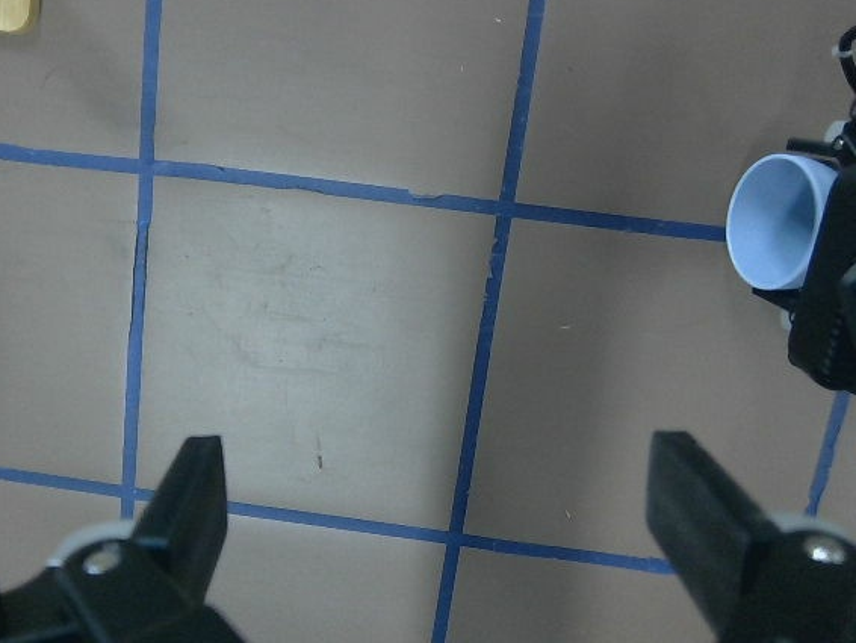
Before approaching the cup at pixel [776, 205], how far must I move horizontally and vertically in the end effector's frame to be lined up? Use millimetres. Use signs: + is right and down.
+217, -26
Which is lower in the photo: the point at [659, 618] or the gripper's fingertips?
the point at [659, 618]
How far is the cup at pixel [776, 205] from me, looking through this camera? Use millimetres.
424
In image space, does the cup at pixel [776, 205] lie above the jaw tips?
yes
